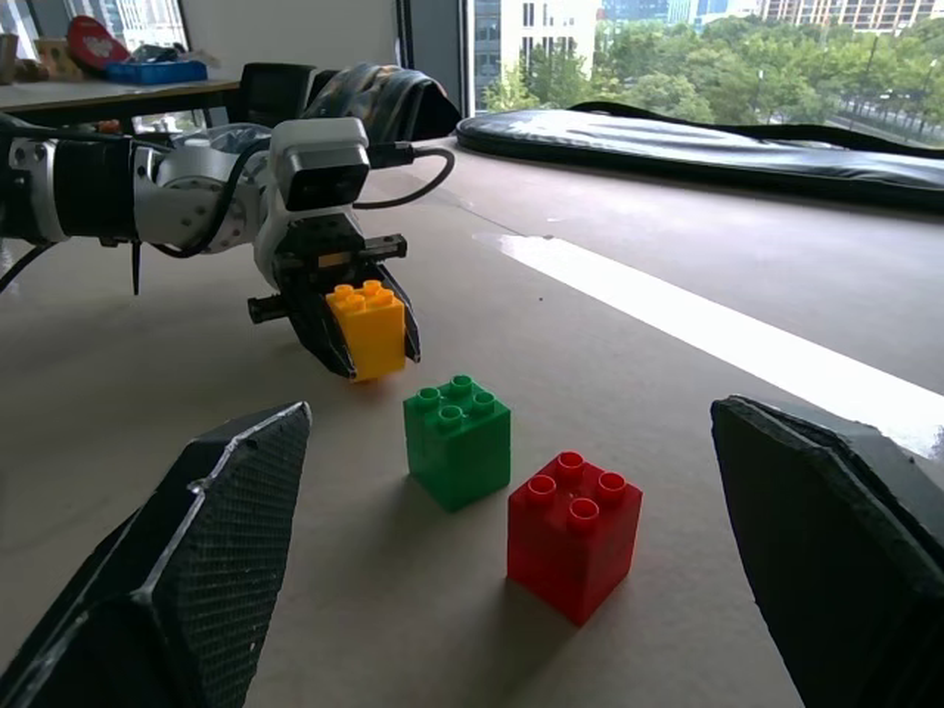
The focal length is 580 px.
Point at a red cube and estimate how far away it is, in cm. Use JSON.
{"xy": [575, 512], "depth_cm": 17.8}
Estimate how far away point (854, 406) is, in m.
0.277
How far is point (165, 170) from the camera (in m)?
0.353
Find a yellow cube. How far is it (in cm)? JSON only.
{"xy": [369, 313], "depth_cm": 28.2}
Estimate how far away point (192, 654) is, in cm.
6.2
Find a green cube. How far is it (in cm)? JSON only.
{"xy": [457, 424], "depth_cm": 21.8}
